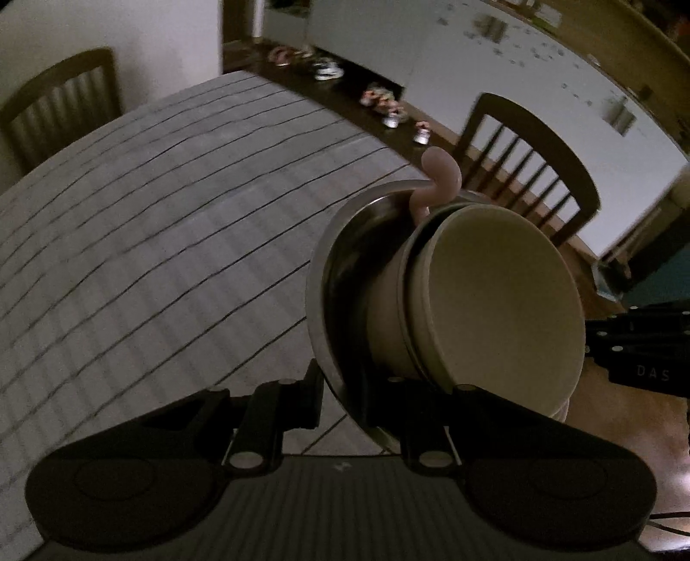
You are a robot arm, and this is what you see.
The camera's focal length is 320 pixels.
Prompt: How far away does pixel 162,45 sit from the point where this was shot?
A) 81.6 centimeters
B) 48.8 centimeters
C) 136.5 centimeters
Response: A)

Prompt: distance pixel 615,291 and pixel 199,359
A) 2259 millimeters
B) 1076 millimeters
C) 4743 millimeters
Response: A)

